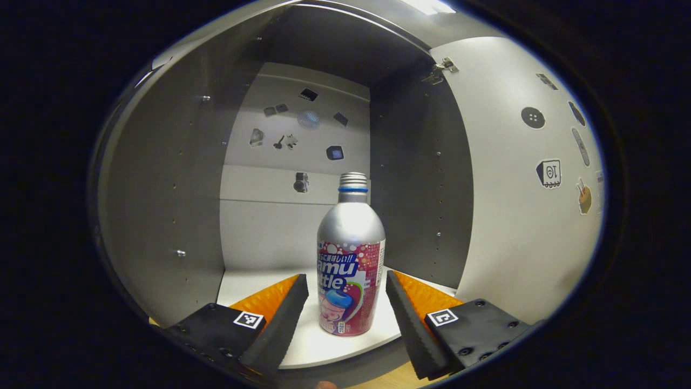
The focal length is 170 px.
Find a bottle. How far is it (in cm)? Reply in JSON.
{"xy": [351, 238], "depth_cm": 13.8}
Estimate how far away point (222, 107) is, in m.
0.190
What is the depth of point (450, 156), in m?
0.261
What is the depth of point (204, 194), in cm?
19.0
